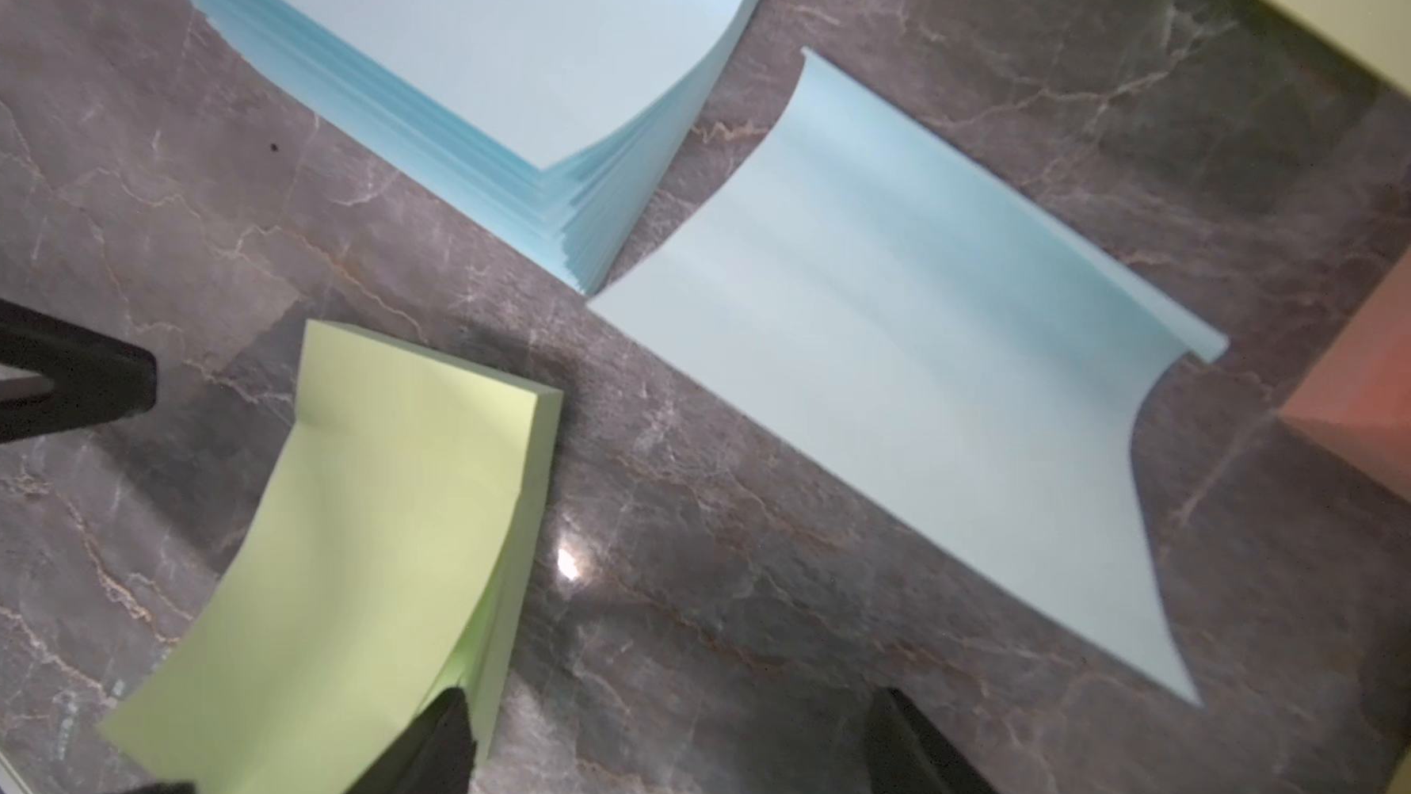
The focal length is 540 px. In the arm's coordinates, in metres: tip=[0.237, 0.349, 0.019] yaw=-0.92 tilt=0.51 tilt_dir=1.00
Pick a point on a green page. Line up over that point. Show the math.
Green page: at (368, 599)
Where the gripper would land: (678, 688)
Gap right in the picture ≈ -0.055 m
Gap up in the picture ≈ 0.019 m
Picture right, in the arm's axes = (cos(yaw), sin(yaw)) = (cos(-0.92), sin(-0.92)) = (0.606, -0.796)
Picture up, in the arm's axes = (-sin(yaw), cos(yaw)) = (0.796, 0.606)
Move = gap right * picture right + gap up * picture up = -0.055 * (0.606, -0.796) + 0.019 * (0.796, 0.606) = (-0.018, 0.055) m
Goal = tip + move = (0.237, 0.349) + (-0.018, 0.055) = (0.219, 0.404) m
Length of the move = sqrt((-0.018)^2 + 0.055^2) = 0.058 m
Lined up to begin with (within 0.02 m)? 0.058 >= 0.02, so no
